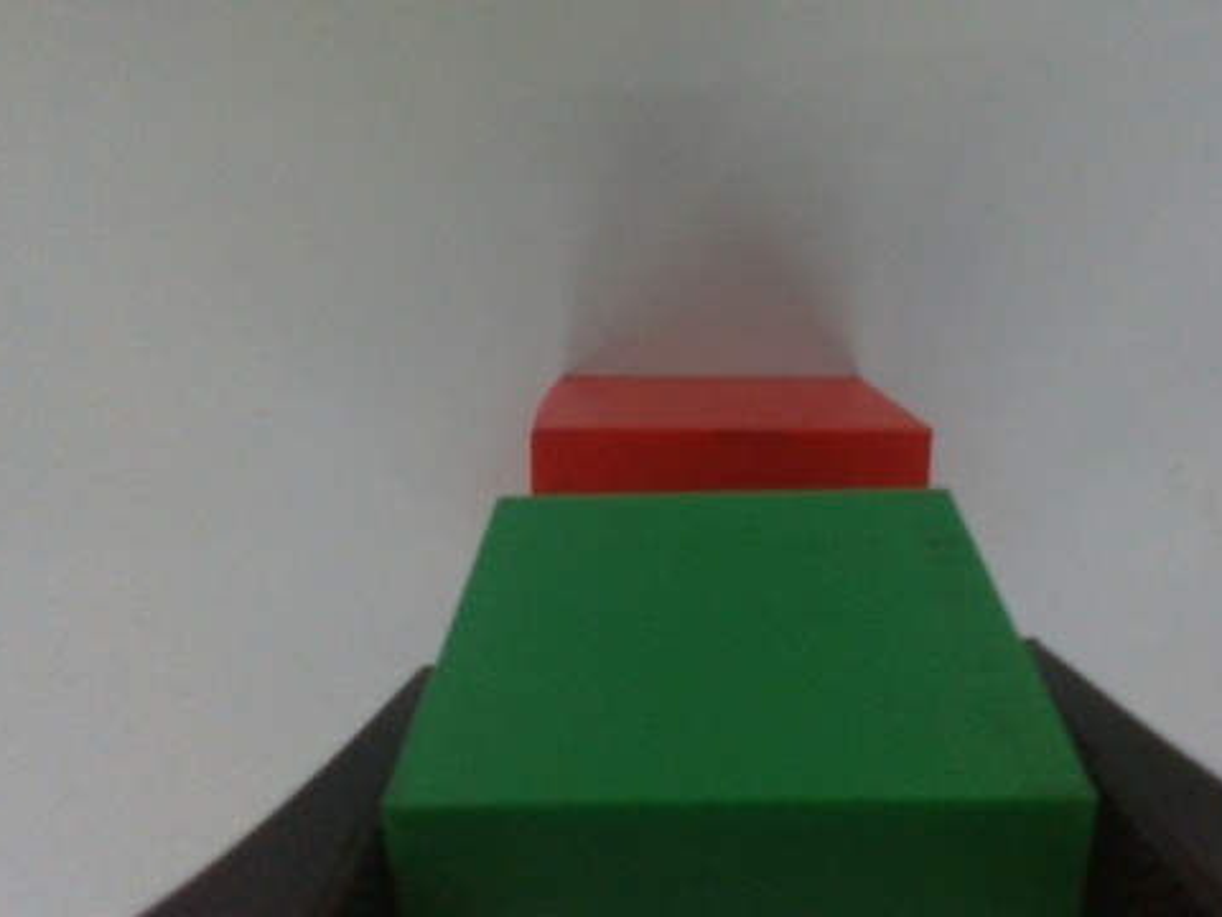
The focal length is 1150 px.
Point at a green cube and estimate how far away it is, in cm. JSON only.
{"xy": [739, 729], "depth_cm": 9.4}
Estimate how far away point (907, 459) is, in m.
0.154
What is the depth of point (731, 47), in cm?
17.6
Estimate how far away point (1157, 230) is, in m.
0.180
